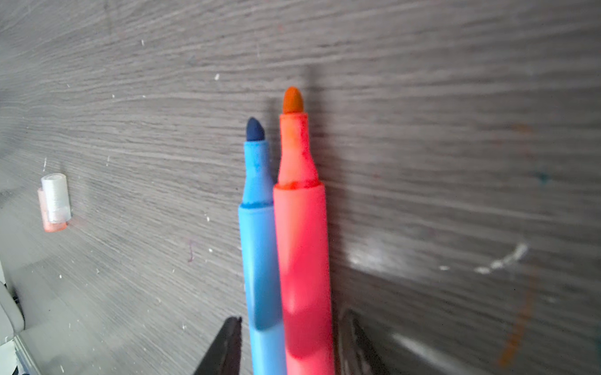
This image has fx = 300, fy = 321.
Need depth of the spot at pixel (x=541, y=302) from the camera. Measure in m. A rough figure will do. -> 0.07 m
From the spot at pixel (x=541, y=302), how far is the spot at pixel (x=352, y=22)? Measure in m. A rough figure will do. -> 0.07 m
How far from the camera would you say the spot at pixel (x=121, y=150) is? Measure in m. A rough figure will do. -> 0.16 m
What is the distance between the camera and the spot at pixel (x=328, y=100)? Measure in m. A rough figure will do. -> 0.08 m
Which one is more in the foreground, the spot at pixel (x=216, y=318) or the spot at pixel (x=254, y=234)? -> the spot at pixel (x=254, y=234)
